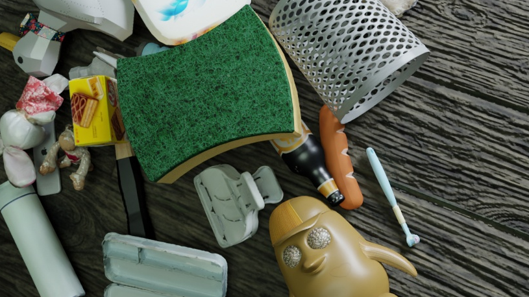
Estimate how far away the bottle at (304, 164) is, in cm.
89.1
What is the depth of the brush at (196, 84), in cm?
88.2
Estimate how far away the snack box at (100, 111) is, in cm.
94.9
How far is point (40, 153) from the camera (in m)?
1.045
